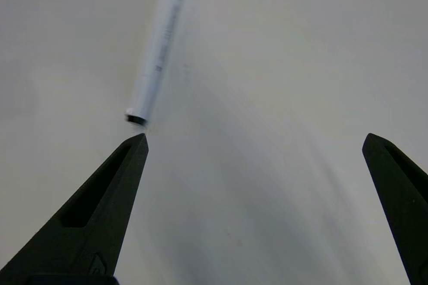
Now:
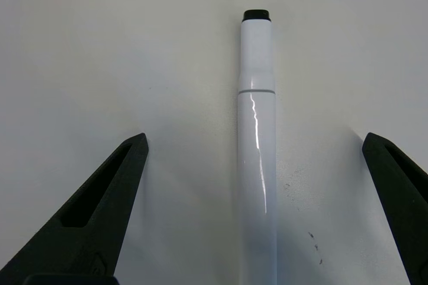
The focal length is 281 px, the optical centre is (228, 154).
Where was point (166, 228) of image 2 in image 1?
[109, 65]
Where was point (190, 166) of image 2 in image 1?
[130, 36]
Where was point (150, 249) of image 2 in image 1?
[99, 73]
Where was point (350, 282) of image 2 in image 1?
[196, 111]
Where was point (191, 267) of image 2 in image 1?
[115, 86]
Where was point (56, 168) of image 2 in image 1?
[68, 28]
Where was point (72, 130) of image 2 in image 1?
[80, 11]
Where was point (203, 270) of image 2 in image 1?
[120, 88]
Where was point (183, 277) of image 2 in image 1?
[110, 90]
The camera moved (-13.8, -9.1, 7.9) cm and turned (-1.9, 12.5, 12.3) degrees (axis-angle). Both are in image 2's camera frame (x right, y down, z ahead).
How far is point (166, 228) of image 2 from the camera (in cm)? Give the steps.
Same point in image 1: (109, 65)
Lens distortion: small
Without the rotation = (109, 65) rotated by (1.9, -12.5, -12.3) degrees = (5, 80)
Parallax in x = 5 − 166 = -161 px
Pixels from centre = 5 − 228 = -223 px
Depth = (focal length × move right − pixels from centre × move ahead) / parallax = (281 × (-13.8) − (-223) × 7.9) / (-161) = (-3877.8 − (-1761.7)) / (-161) = -2116.1 / (-161) = 13.1 cm
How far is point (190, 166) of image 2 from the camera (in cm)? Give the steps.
Same point in image 1: (130, 36)
Lens distortion: small
Without the rotation = (130, 36) rotated by (1.9, -12.5, -12.3) degrees = (24, 44)
Parallax in x = 24 − 190 = -166 px
Pixels from centre = 24 − 228 = -204 px
Depth = (focal length × move right − pixels from centre × move ahead) / parallax = (281 × (-13.8) − (-204) × 7.9) / (-166) = (-3877.8 − (-1611.6)) / (-166) = -2266.2 / (-166) = 13.7 cm
